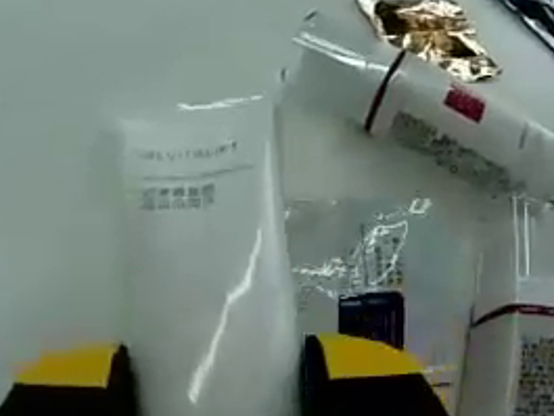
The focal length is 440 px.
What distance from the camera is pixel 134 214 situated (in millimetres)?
138

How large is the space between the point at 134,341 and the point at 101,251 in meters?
0.044

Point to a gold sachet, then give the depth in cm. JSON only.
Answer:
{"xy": [427, 32], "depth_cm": 20.4}

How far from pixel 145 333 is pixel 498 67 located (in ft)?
0.665

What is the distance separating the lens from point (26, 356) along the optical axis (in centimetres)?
11.9

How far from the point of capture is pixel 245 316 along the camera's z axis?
0.110 m

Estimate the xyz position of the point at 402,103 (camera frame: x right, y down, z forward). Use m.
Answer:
(0.045, -0.035, 0.148)

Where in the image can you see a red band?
[381,90]

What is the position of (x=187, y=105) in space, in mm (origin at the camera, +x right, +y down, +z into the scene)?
(-36, -41, 169)

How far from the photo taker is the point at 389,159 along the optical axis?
0.167 m

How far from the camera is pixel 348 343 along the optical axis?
102 mm

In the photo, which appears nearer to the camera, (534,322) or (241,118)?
(534,322)

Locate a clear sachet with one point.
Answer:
[364, 249]

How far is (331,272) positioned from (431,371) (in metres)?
0.048

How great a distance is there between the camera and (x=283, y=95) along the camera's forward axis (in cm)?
17.6

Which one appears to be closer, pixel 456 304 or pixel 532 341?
pixel 532 341

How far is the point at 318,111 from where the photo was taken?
0.174 metres

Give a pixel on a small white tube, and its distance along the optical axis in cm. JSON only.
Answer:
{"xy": [517, 350], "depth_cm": 10.8}

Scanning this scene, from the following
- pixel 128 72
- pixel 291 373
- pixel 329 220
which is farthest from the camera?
pixel 128 72

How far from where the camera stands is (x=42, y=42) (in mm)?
179

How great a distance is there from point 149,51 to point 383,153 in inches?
4.37
